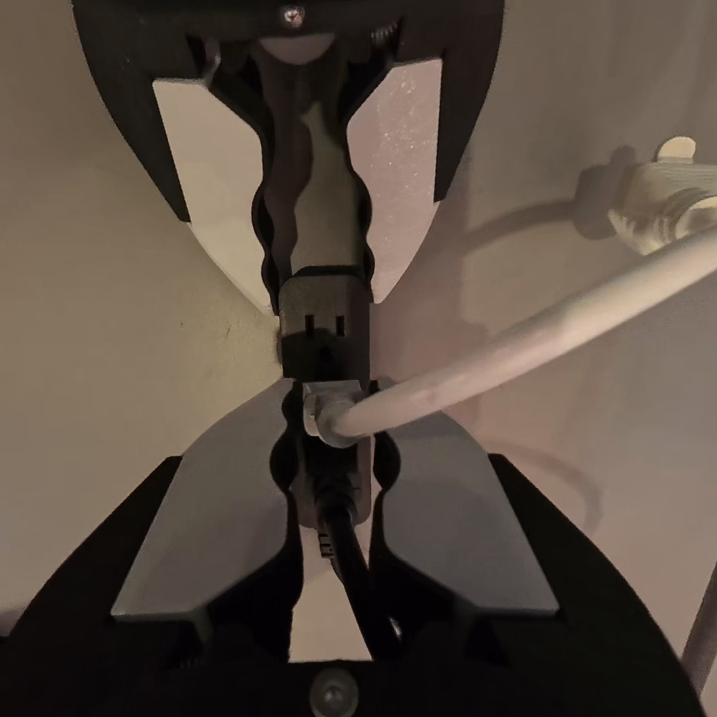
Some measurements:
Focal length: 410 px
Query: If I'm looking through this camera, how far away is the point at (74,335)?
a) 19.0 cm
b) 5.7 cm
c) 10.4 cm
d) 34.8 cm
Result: a
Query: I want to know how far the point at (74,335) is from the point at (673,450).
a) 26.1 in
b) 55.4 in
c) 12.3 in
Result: c
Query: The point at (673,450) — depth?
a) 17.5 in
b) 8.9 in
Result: b
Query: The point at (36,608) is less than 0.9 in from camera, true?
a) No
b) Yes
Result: a
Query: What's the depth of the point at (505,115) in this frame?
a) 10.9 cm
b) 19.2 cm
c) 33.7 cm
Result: b
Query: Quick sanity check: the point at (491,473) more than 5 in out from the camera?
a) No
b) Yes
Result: a
